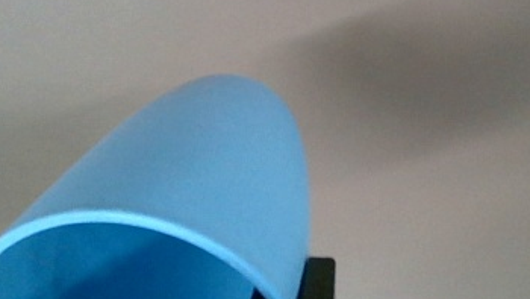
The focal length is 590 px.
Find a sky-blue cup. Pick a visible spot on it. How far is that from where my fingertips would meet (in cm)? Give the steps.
Where the fingertips would meet: at (301, 293), depth ≈ 16.4 cm
Sky-blue cup: at (179, 217), depth ≈ 11.6 cm
Forward = object depth - fingertip depth = 11.6 - 16.4 = -4.8 cm
Right of the fingertips ≈ -2.1 cm
Down from the fingertips ≈ -3.2 cm
Distance = √(forward² + right² + down²) = √((-4.8)² + (-2.1)² + (-3.2)²) = 6.1 cm
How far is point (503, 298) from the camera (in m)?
0.40
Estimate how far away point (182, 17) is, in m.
0.33
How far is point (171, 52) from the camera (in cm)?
33.2
